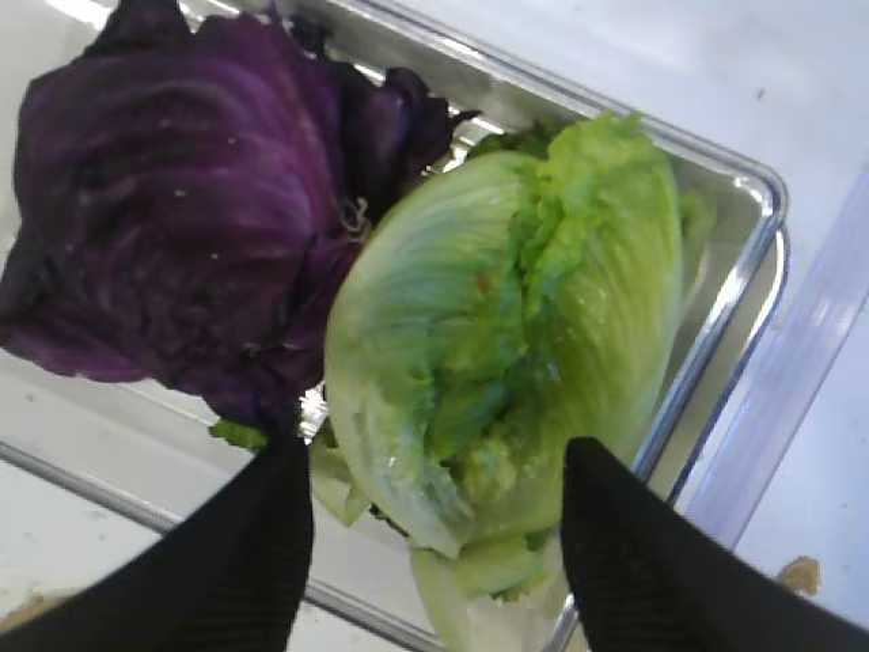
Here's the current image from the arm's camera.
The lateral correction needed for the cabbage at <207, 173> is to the left.
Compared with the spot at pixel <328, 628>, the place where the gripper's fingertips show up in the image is higher.
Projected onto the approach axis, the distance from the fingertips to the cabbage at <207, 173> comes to 6 centimetres.
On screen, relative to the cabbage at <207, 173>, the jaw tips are lower.
